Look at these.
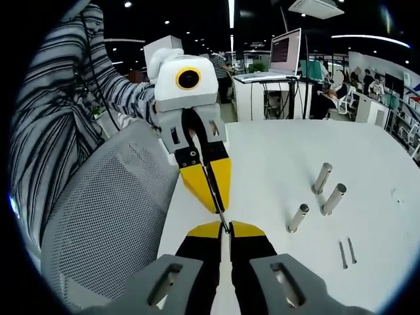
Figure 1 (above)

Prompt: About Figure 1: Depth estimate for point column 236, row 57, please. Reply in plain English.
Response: Looks like 3.618 meters.

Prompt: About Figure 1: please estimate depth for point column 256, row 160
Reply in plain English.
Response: Around 0.322 meters.

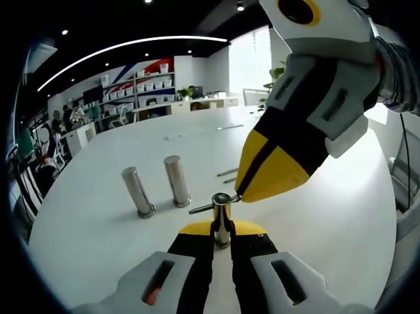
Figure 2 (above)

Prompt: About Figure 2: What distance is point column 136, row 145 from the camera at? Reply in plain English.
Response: 0.381 meters, roughly.

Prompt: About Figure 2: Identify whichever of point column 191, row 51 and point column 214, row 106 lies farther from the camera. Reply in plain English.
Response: Point column 191, row 51 is farther.

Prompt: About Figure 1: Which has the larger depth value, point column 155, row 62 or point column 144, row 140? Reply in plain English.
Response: Point column 144, row 140 sits farther back.

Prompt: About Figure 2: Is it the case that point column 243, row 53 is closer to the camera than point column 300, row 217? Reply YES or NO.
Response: NO.

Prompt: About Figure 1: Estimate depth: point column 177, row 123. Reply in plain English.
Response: I'd say 0.151 meters.

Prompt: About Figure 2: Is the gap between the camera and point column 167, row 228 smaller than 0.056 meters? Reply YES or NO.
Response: NO.

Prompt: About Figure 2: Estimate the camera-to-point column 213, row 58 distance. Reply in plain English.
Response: It's roughly 4.490 meters from the lens.

